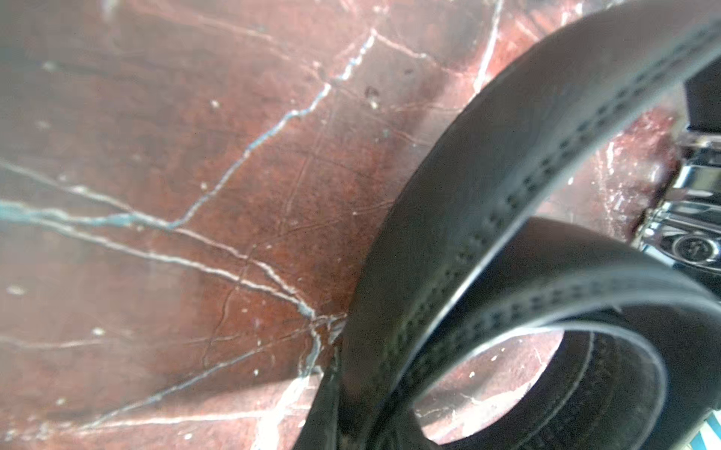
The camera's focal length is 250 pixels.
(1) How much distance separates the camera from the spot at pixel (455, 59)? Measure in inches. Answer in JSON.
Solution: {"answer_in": 2.9}
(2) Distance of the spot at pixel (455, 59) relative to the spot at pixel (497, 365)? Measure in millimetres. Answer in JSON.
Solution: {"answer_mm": 148}
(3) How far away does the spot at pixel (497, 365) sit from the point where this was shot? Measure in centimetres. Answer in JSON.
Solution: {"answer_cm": 14.4}
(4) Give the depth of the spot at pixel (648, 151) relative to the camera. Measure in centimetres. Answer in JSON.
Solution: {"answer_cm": 12.2}
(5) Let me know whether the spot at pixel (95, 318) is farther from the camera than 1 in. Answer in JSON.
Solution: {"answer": true}
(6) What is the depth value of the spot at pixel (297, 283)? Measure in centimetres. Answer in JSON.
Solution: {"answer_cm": 8.2}
